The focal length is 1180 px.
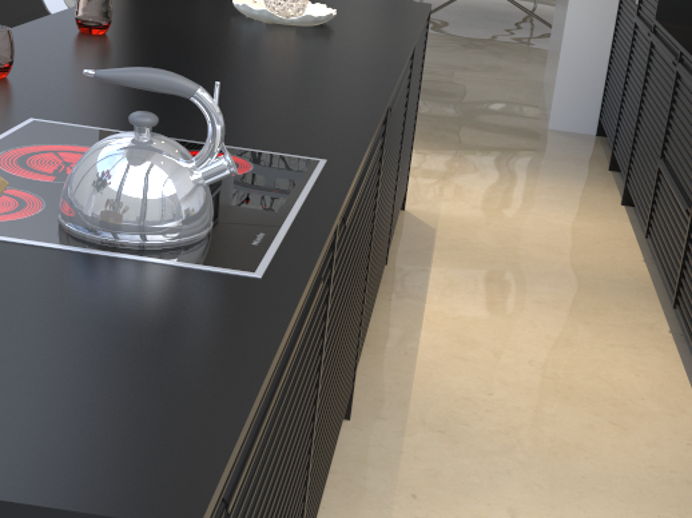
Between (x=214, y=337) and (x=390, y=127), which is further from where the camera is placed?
(x=390, y=127)

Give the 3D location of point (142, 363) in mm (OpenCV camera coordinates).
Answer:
(-221, 113, 1323)

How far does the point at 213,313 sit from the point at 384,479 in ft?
4.78

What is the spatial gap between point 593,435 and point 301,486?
1.36 m

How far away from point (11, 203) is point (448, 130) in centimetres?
473

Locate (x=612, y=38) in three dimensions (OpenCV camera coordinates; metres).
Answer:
(1.48, -1.23, 6.46)

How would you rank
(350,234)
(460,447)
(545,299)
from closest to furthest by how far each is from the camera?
(350,234)
(460,447)
(545,299)

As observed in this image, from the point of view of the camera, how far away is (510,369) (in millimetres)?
3502

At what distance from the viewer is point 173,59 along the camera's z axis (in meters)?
2.94

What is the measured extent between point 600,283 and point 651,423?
110 centimetres

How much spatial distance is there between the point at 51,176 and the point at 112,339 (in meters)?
0.62

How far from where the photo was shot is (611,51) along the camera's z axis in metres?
6.46

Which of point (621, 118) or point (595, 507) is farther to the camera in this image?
point (621, 118)

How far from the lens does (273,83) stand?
2806 millimetres

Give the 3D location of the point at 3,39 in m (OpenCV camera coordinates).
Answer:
(-0.71, -0.46, 2.49)

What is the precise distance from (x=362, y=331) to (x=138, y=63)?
0.92 metres

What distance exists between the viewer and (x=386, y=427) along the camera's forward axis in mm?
3079

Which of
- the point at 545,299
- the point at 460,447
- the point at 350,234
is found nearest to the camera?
the point at 350,234

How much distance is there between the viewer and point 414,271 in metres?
4.20

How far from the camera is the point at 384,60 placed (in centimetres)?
327

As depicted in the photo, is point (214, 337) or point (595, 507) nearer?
point (214, 337)

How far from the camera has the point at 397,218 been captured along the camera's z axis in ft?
14.4

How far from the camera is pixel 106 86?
8.46ft
